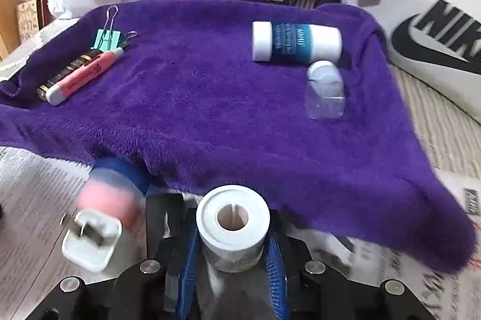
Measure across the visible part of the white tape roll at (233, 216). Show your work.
Actual size: about 2.6 cm
Edge pixels: (198, 228), (268, 228)
Size in the image = 268 - 198 = 70 px
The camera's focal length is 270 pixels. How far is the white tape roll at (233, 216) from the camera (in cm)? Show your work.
Depth = focal length * actual size / size in the image = 270 * 2.6 / 70 = 10.0 cm
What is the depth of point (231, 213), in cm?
10.7
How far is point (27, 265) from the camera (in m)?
0.111
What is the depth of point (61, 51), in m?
0.234
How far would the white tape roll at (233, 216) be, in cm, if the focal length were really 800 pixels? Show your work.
Depth = focal length * actual size / size in the image = 800 * 2.6 / 70 = 29.7 cm
